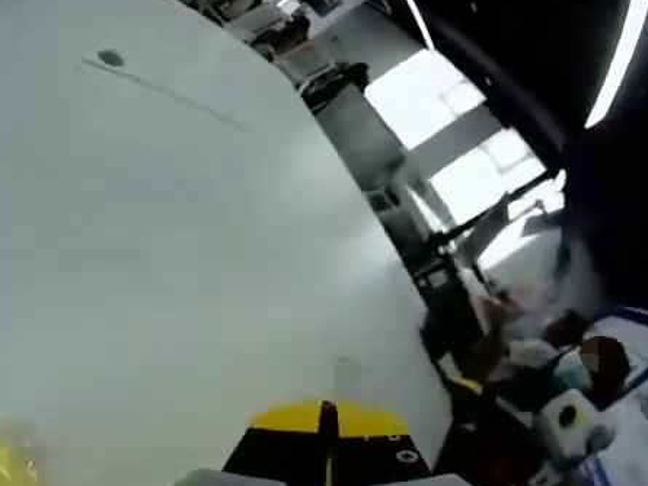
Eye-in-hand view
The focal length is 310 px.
The estimated distance from the point at (337, 198) to the white table at (140, 255) is 0.466 m.
From the camera's viewpoint, the farther of the point at (402, 101) and the white table at (140, 255) is the point at (402, 101).
The range from the camera to the point at (408, 319) is 0.553 m.
Between the point at (181, 306) and the point at (74, 226), the more distant from the lens is the point at (181, 306).
